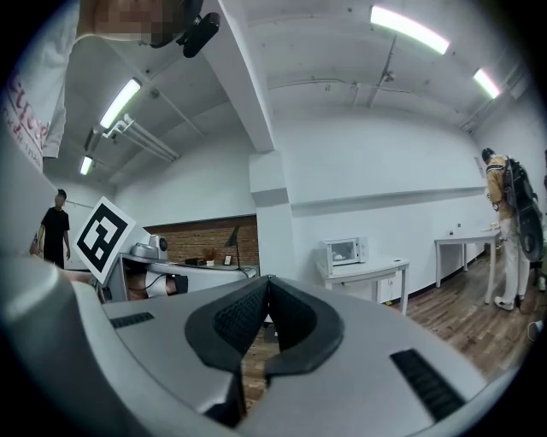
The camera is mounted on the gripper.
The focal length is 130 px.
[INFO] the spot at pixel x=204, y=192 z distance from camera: 182.9 centimetres
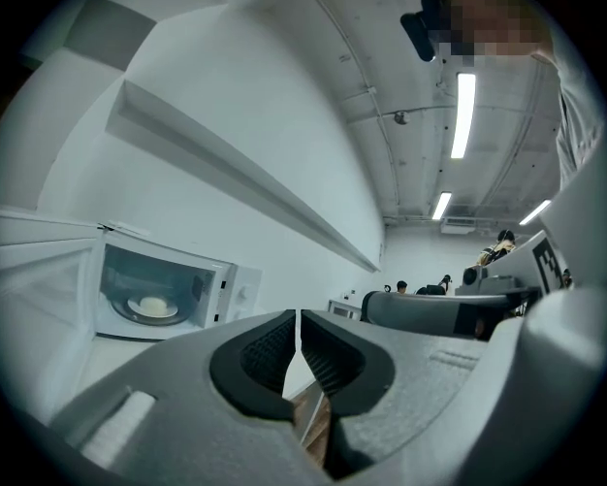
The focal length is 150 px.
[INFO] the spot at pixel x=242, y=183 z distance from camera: 75.1 centimetres
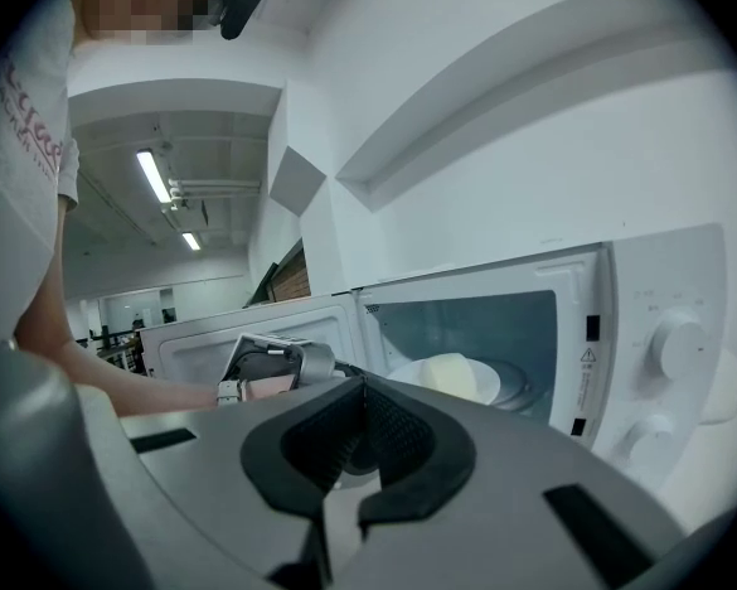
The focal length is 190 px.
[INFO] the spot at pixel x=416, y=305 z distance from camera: 46.5 centimetres
